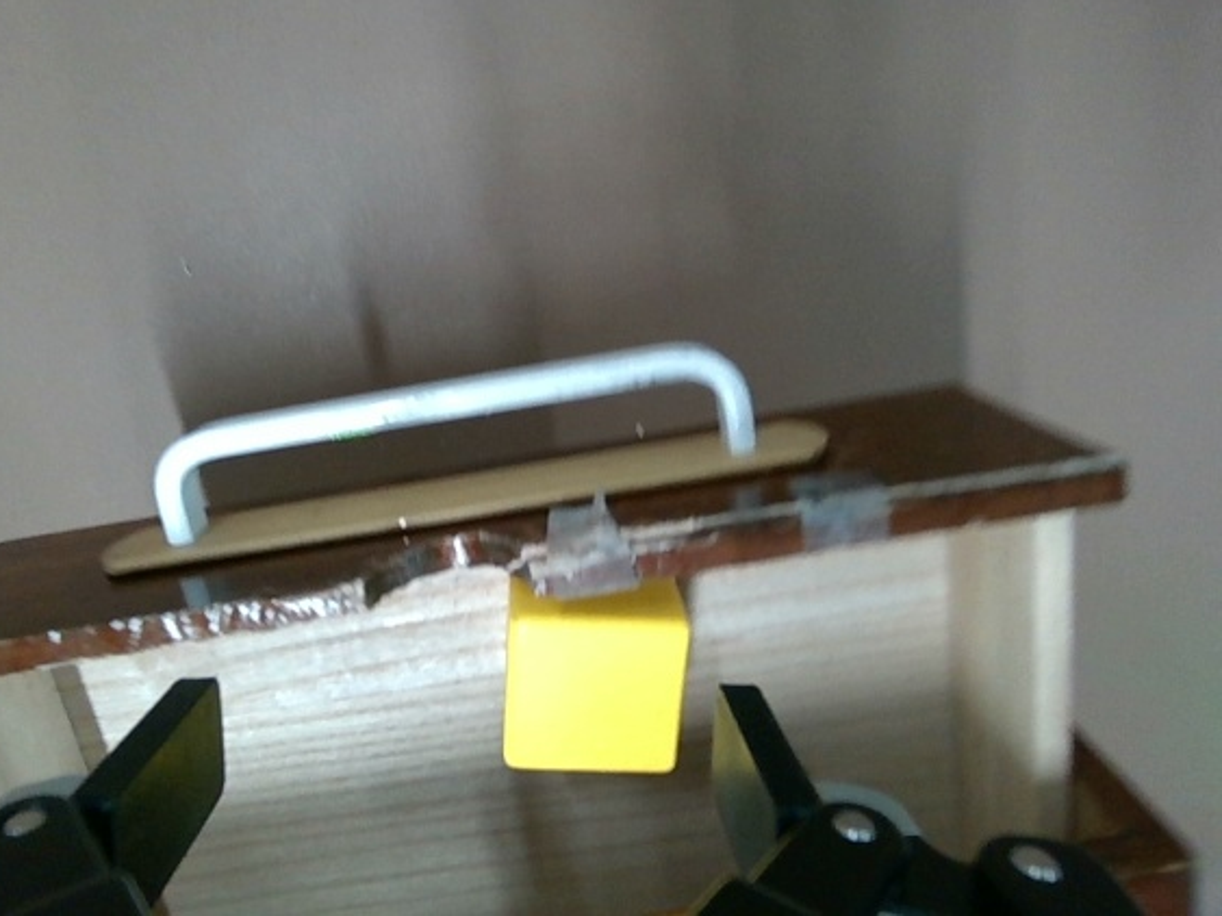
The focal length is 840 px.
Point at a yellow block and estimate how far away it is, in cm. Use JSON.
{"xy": [597, 665], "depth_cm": 22.3}
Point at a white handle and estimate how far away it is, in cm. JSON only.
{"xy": [660, 363], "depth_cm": 21.8}
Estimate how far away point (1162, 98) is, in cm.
35.0
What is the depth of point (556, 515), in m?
0.214
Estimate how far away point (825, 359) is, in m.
0.380
